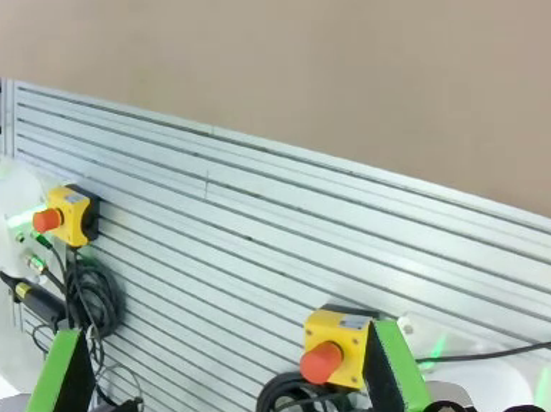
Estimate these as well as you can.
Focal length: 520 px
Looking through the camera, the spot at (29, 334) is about 1.09 m away.
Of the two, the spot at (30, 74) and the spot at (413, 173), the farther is the spot at (30, 74).
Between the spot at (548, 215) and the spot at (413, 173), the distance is 0.11 m.
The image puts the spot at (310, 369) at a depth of 0.54 m.
